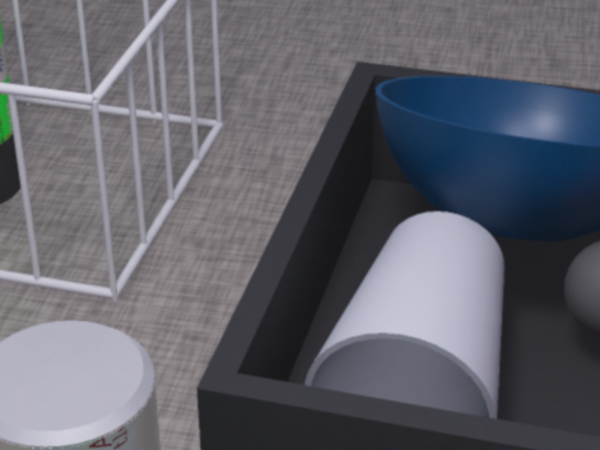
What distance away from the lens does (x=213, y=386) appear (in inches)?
23.13

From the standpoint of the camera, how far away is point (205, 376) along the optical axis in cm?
59.3

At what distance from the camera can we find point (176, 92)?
952mm

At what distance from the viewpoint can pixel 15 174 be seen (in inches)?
33.25

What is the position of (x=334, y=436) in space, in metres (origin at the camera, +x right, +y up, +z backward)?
(0.014, -0.088, -0.581)

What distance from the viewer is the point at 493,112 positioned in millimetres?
788

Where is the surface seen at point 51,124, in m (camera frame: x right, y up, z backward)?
(-0.164, 0.067, -0.918)

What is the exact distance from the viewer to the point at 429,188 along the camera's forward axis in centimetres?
68.8

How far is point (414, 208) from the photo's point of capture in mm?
825

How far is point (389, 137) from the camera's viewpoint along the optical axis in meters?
0.699

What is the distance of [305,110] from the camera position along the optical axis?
93.1 centimetres
